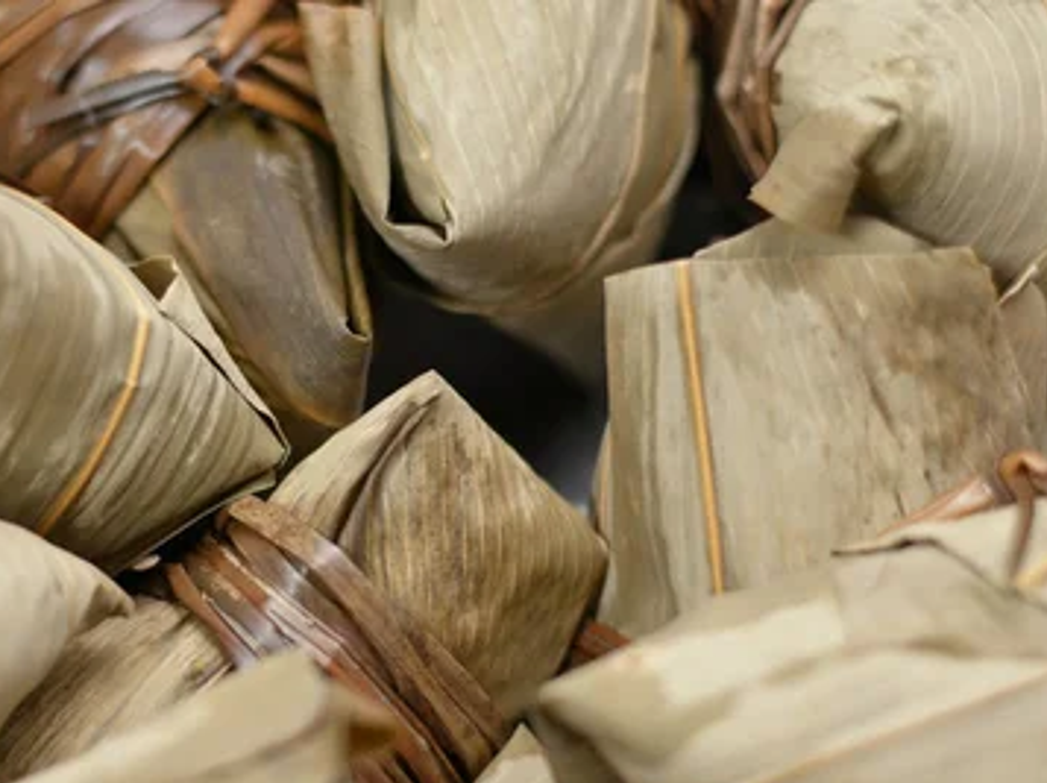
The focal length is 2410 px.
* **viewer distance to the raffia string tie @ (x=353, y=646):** 29 cm
